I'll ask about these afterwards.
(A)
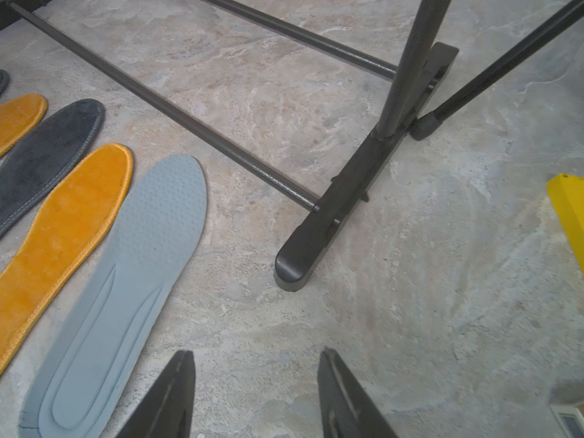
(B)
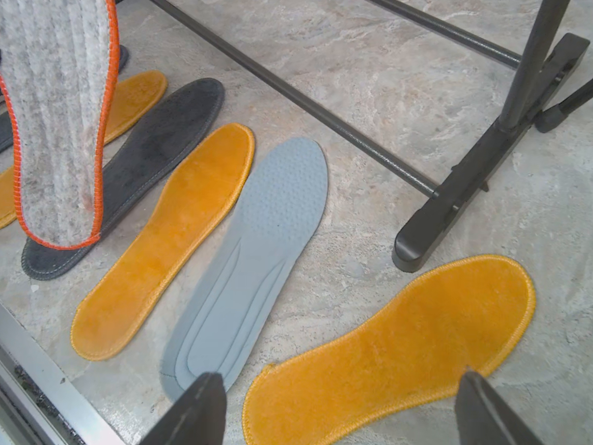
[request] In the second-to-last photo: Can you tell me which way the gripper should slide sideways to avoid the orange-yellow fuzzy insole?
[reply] right
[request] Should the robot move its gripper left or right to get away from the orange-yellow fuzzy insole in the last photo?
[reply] left
